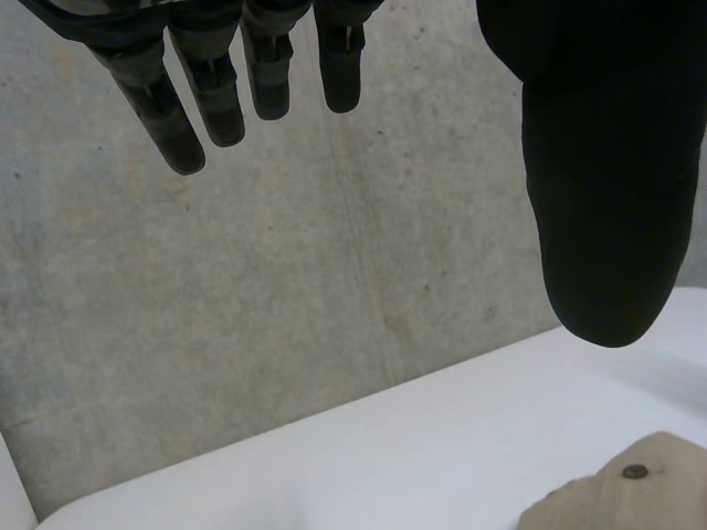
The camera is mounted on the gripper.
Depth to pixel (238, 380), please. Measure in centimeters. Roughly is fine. 69 centimeters
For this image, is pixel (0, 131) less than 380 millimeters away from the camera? no
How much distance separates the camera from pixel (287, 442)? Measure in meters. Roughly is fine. 0.67 meters
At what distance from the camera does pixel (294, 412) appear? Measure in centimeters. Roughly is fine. 72 centimeters
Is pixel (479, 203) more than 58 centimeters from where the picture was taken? yes
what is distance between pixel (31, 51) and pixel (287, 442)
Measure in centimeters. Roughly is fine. 65 centimeters
